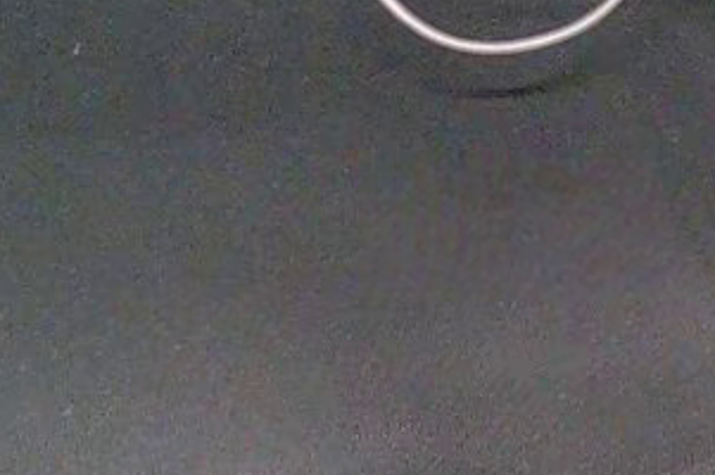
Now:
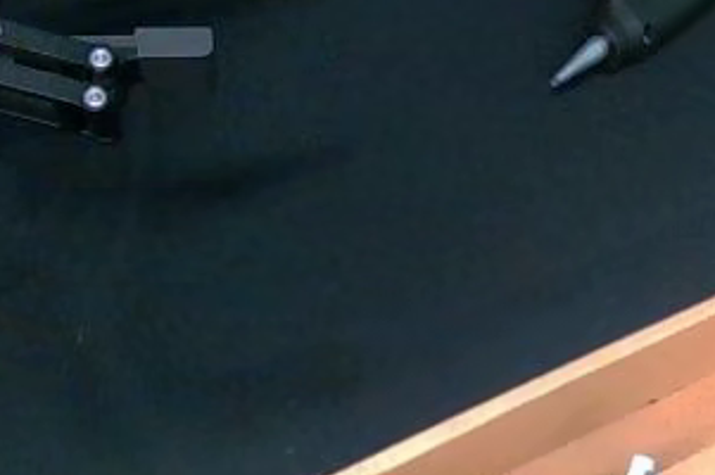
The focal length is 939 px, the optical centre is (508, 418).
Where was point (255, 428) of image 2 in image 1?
out of view
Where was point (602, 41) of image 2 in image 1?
out of view
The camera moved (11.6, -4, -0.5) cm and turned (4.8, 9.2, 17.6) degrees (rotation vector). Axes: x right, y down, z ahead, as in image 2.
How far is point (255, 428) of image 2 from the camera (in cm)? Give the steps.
Match in image 1: out of view, so can't triangulate
Depth by eye ~ 28.4 cm
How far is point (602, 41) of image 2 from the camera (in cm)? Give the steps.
Match in image 1: out of view, so can't triangulate
Depth by eye ~ 35.6 cm
